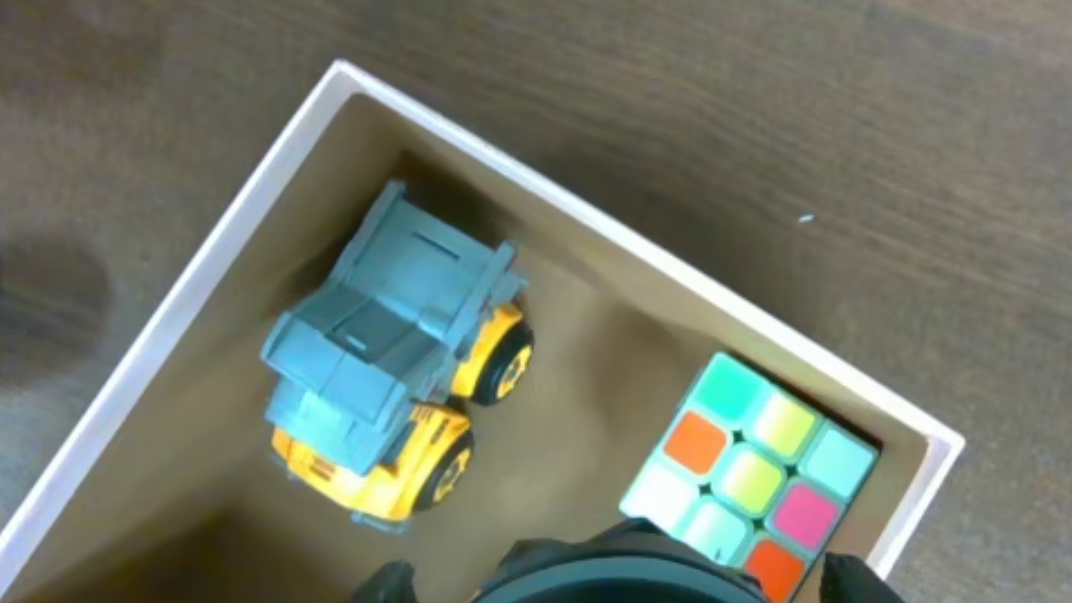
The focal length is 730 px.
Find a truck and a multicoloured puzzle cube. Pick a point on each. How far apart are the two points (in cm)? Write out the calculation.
Truck: at (404, 341), depth ≈ 21.4 cm
Multicoloured puzzle cube: at (747, 483), depth ≈ 21.6 cm
Offset across the image ≈ 11.0 cm
Depth offset = 21.6 - 21.4 = 0.2 cm
Straight-line distance = √(offset across the image² + depth offset²) = √(11.0² + 0.2²) = 11.0 cm
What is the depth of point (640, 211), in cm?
29.1
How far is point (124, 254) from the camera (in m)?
0.302
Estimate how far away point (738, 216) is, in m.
0.288
